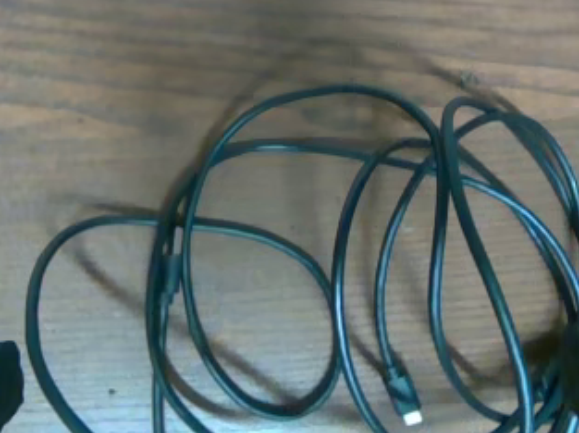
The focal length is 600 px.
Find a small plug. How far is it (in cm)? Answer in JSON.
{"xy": [400, 385], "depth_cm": 27.8}
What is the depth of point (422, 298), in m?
0.294
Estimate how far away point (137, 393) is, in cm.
26.4
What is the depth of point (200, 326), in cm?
27.3
